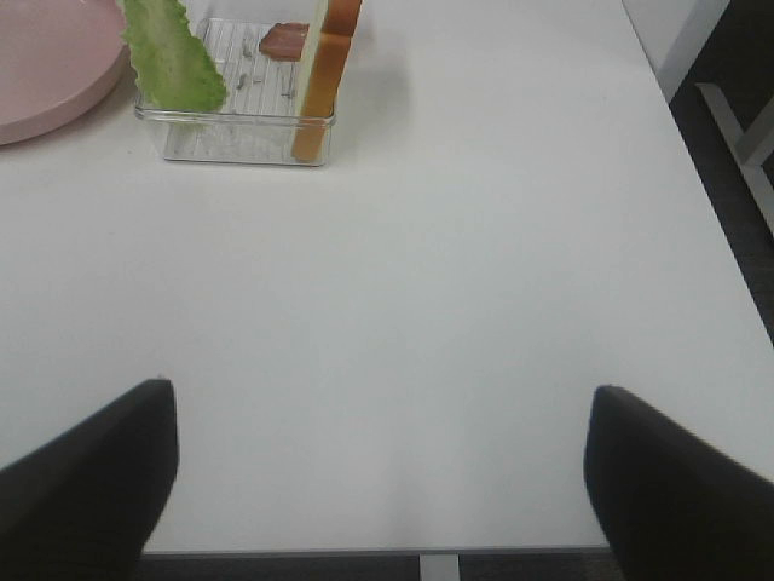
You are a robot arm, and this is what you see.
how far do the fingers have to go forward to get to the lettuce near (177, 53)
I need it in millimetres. 386
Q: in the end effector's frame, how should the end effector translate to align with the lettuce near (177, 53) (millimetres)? left 150, up 60
